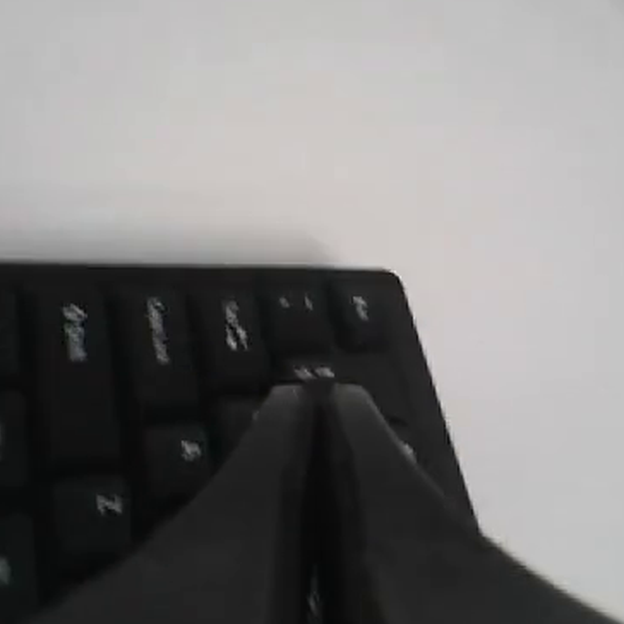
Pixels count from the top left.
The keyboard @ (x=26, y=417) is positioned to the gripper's left.
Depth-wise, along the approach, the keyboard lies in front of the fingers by 5.1 cm.
